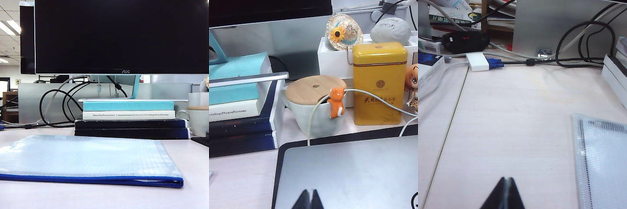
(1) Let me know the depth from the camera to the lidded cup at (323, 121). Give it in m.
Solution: about 0.34 m
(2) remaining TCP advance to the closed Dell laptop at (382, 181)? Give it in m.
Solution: about 0.11 m
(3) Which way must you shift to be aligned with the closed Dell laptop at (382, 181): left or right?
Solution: right
